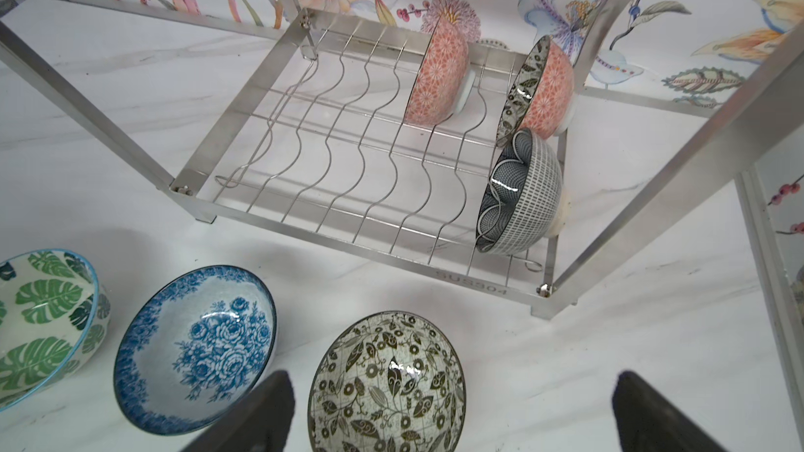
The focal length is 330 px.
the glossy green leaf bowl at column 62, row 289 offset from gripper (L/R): left 36.4 cm
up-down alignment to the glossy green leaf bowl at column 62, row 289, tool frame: down 12.2 cm
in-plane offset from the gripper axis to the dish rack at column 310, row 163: left 16.8 cm; down 5.6 cm
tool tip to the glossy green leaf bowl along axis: 18.4 cm
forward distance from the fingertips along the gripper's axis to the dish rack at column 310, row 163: 32.4 cm
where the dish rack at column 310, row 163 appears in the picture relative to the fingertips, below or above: above
